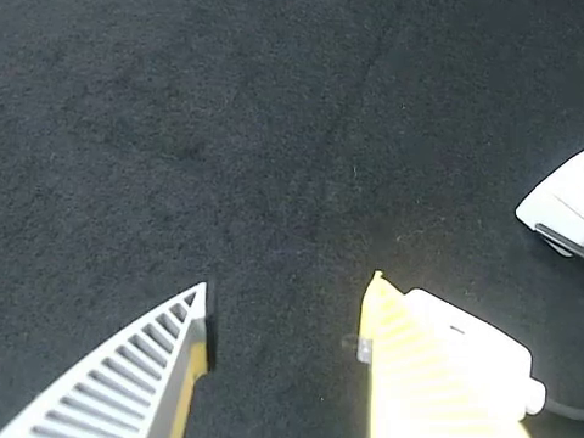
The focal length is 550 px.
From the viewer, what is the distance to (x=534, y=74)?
0.31m

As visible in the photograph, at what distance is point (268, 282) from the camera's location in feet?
0.72

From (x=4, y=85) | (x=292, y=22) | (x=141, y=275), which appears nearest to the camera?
(x=141, y=275)

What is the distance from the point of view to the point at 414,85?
0.29 m

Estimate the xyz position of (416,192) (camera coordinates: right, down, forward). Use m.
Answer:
(0.056, -0.012, 0.257)

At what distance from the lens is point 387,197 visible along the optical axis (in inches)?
9.93

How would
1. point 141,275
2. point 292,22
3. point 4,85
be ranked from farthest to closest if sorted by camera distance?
point 292,22
point 4,85
point 141,275

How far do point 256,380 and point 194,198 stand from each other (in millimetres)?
81

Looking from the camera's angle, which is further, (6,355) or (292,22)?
(292,22)

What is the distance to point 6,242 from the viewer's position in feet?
0.69

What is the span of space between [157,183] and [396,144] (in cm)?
11.5

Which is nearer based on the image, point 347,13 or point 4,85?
point 4,85

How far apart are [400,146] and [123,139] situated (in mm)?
131

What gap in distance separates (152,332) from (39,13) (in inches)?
9.68

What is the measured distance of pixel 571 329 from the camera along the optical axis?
23.3 cm

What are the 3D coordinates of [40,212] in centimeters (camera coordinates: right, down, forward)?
(-10.3, -0.3, 22.1)

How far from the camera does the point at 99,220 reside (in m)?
0.22

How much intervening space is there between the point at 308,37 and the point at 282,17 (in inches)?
0.79

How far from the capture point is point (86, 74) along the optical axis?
26.3 centimetres

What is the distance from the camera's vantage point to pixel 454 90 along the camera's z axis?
0.971 feet

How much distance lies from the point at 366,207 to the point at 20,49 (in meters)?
0.19

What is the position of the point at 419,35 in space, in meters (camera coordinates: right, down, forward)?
(0.071, -0.103, 0.315)

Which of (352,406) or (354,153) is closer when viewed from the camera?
(352,406)
